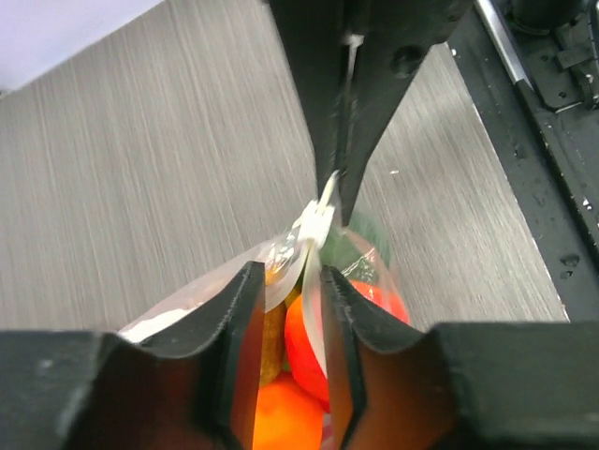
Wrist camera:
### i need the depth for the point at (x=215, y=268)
0.431 metres

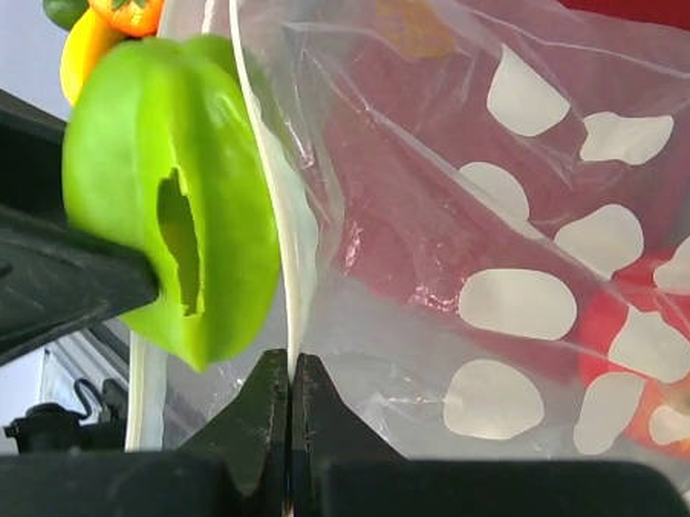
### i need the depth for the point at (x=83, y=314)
0.151 metres

